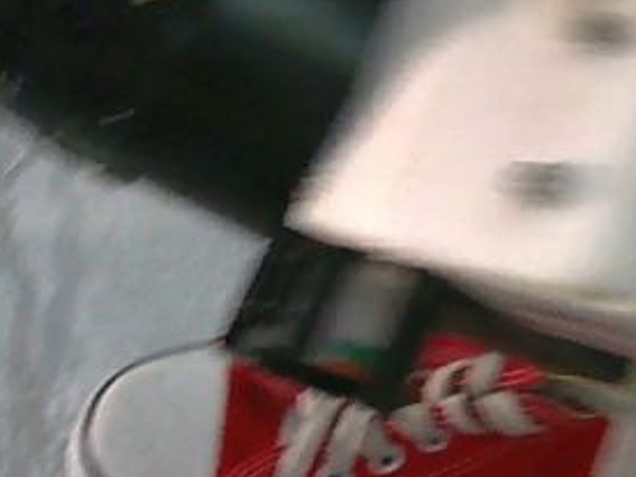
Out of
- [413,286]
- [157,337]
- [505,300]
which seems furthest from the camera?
[157,337]

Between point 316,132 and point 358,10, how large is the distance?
23mm

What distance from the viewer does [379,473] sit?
0.859 ft

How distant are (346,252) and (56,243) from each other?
28.2 centimetres

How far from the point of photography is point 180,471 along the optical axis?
26.8 cm

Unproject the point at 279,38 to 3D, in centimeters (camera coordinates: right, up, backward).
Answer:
(-0.6, 3.3, -15.3)

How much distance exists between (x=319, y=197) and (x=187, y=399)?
0.159m

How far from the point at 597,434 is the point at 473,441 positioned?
36 mm

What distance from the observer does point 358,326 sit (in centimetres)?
15.0

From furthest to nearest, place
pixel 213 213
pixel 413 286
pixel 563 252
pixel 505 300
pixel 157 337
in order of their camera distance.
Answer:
1. pixel 157 337
2. pixel 213 213
3. pixel 413 286
4. pixel 505 300
5. pixel 563 252

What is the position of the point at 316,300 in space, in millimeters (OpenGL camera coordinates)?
(0, -11, -153)

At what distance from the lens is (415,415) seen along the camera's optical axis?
25.6cm

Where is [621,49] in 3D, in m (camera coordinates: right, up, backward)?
(0.035, 0.022, -0.101)

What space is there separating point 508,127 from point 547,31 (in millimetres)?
13

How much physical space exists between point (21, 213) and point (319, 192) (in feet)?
1.041

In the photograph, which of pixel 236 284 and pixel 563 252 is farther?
pixel 236 284

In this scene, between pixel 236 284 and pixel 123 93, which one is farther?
pixel 236 284

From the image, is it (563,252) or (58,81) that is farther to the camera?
(58,81)

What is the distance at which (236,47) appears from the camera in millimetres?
152

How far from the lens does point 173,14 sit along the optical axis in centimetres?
15.1

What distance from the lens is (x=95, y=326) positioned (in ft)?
1.218

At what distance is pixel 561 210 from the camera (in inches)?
3.87

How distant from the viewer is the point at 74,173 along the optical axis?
0.441m
